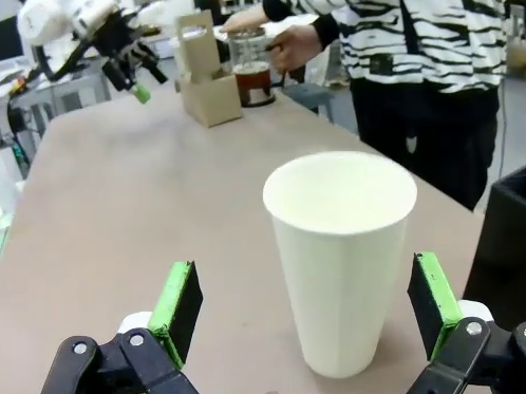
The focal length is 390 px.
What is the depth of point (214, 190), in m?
0.544
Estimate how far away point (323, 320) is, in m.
0.228
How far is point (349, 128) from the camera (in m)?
2.970
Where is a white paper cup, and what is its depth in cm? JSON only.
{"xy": [339, 207], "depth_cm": 26.5}
